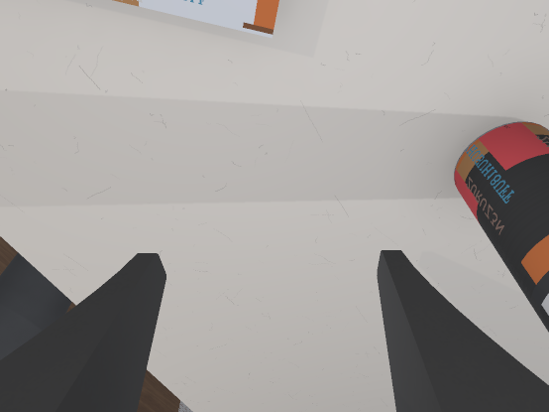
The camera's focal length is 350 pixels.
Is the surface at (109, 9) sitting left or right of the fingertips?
left
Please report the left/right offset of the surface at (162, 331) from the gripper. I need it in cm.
10 centimetres to the left
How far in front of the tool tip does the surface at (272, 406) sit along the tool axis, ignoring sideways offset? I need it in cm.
about 8 centimetres
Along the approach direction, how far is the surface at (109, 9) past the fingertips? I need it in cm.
about 8 centimetres
